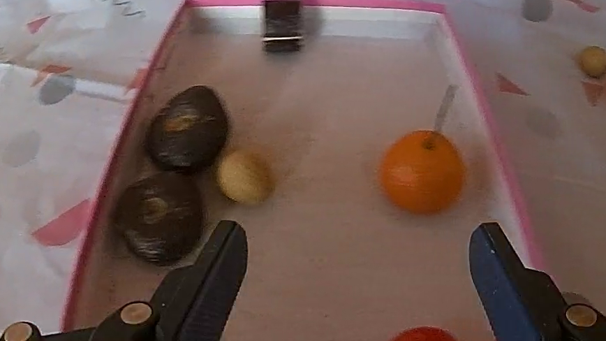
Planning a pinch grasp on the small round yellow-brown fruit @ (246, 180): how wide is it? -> I'd say 27 mm.
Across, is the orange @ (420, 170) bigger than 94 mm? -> No
